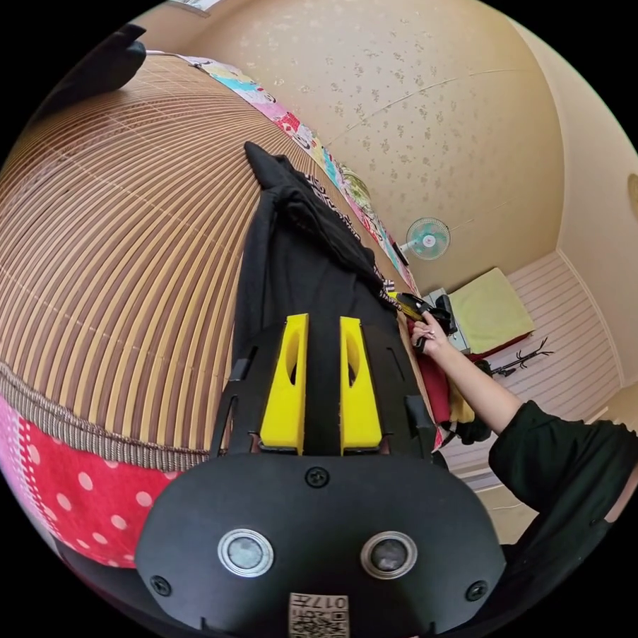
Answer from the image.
Q1. quick q: the spot at pixel <213, 282> under 0.4 ft from the cam? Answer yes or no.
A1. No.

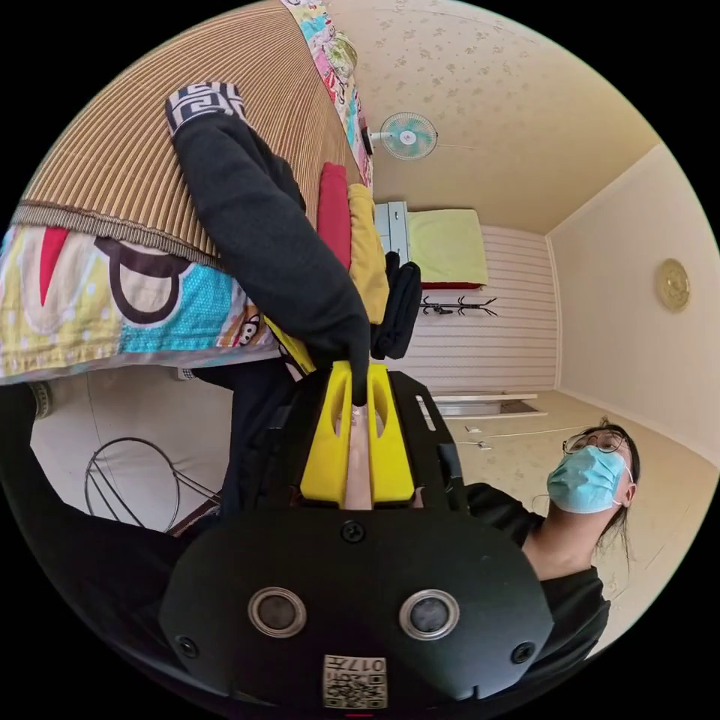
Q2. quick q: the spot at pixel <466, 387> under 20 ft from the cam? Answer yes or no.
A2. Yes.

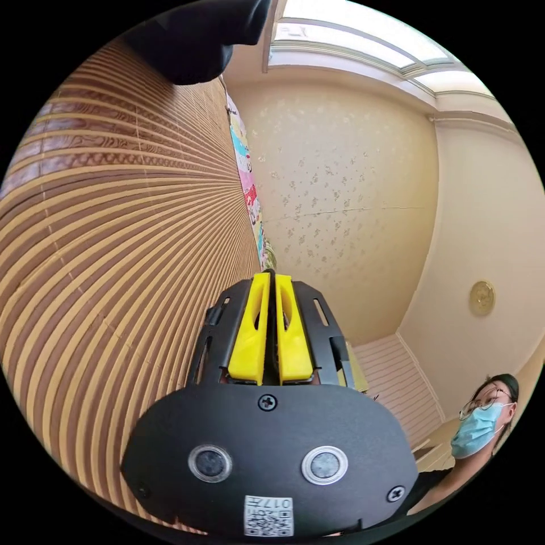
Q3. quick q: the spot at pixel <170, 373> under 0.2 ft from the cam? Answer yes or no.
A3. No.

